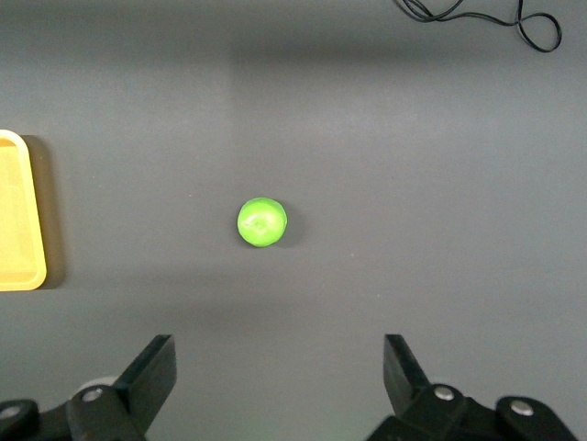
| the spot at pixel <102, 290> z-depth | 62.8 centimeters |
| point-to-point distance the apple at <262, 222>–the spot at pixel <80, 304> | 38.0 centimeters |
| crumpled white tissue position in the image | Crumpled white tissue not visible |
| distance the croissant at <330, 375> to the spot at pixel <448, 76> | Not found |
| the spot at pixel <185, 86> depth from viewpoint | 57.2 centimeters |
